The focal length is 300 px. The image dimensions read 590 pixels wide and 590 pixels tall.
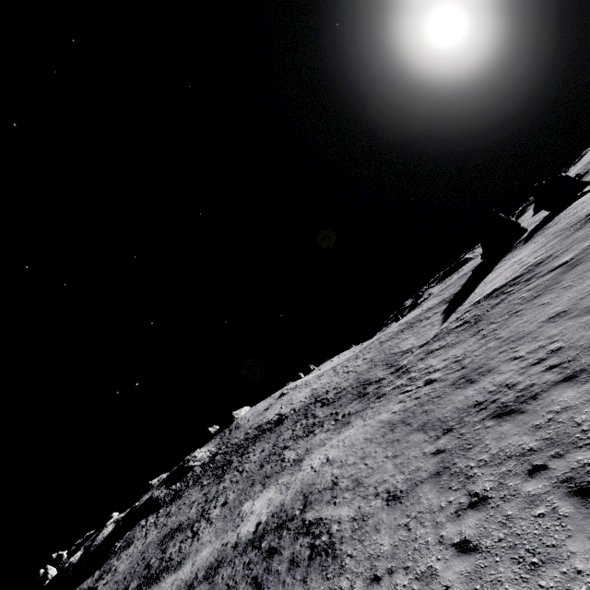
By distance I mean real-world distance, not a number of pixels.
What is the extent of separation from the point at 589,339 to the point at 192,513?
37.0 metres

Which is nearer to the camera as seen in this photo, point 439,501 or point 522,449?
point 522,449

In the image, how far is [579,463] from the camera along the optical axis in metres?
5.00

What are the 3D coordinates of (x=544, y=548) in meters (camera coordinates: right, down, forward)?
(3.57, 3.64, 4.22)

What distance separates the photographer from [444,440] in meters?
9.53

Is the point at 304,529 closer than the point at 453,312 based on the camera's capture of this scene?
Yes

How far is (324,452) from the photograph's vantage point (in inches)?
768

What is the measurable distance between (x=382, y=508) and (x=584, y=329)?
811cm

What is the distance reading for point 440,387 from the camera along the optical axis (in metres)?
14.3

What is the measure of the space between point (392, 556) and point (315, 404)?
3138 cm

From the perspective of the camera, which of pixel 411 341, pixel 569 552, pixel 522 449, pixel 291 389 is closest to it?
pixel 569 552

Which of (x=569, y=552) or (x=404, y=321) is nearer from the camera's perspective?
(x=569, y=552)

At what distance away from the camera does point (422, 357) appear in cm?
2273

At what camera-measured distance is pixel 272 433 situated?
3894 centimetres

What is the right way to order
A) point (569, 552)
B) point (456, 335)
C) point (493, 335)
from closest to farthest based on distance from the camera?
point (569, 552) → point (493, 335) → point (456, 335)

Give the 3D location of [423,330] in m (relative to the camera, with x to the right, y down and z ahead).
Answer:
(14.70, 4.06, 33.72)

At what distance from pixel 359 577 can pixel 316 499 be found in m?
6.95

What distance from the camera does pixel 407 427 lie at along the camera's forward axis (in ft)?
42.5

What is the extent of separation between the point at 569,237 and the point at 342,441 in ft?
71.0

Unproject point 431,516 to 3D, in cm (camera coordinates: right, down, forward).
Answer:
(314, 508, 677)

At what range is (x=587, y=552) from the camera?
377cm

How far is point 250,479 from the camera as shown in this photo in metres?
27.7

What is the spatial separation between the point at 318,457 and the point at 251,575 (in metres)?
8.59
